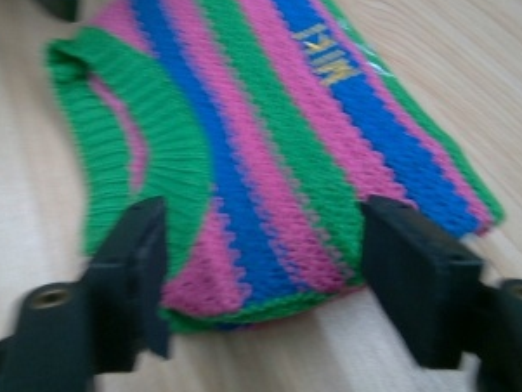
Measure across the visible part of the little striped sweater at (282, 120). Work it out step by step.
Actual span: about 12.5 cm
Endpoints: (89, 206), (390, 73)
Apparent span = sqrt((390 - 89)^2 + (206 - 73)^2) = 329 px
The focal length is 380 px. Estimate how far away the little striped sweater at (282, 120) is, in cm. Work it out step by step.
Distance from the camera = focal length * actual span / apparent span = 380 * 12.5 / 329 = 14.4 cm
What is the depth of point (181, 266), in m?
0.106
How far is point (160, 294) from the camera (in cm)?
8.5
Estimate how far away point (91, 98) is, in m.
0.159
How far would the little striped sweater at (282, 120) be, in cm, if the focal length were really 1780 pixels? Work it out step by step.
Distance from the camera = focal length * actual span / apparent span = 1780 * 12.5 / 329 = 67.6 cm
